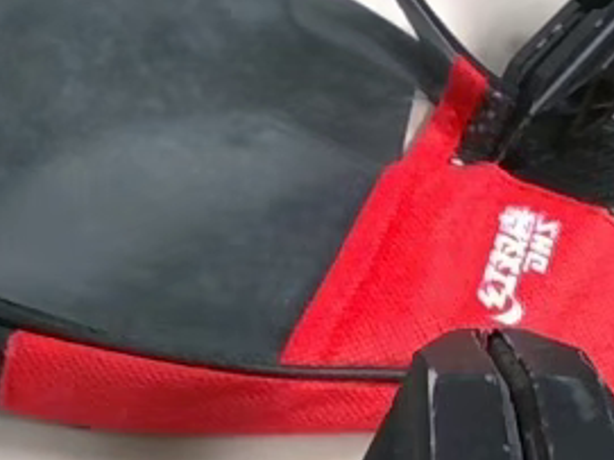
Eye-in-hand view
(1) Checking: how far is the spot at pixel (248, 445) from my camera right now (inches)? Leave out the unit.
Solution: 7.8
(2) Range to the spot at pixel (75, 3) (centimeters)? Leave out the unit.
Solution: 25.1
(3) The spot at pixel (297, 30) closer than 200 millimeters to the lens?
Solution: nope
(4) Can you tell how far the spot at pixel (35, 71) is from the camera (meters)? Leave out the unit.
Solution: 0.237
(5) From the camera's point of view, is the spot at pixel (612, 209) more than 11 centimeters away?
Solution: yep
